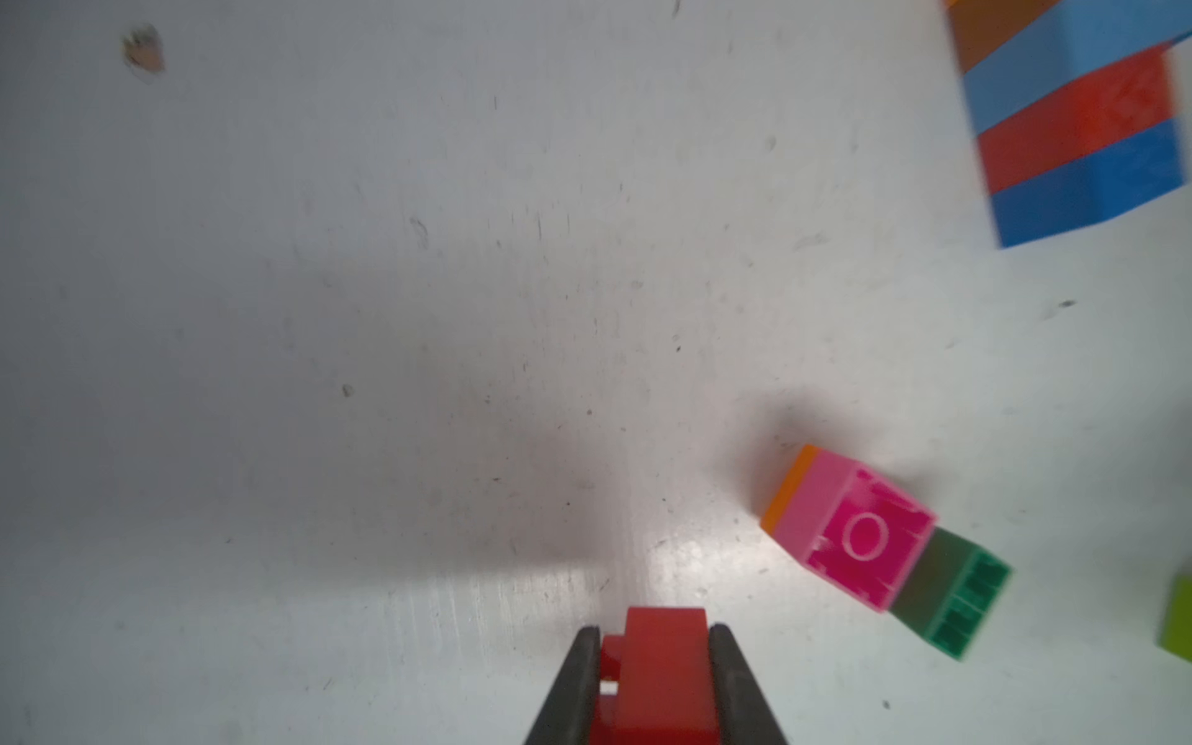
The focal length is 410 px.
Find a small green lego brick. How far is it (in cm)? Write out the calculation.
Location: (958, 578)
Edges: (922, 637), (977, 545)
Span in pixels = √((977 - 922)² + (637 - 545)²) = 107 px
Physical span ≈ 3.1 cm
Distance = focal length · physical span / span in pixels = 410 · 3.1 / 107 = 11.9 cm
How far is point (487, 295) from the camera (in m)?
0.128
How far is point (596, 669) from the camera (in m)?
0.080
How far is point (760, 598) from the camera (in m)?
0.149
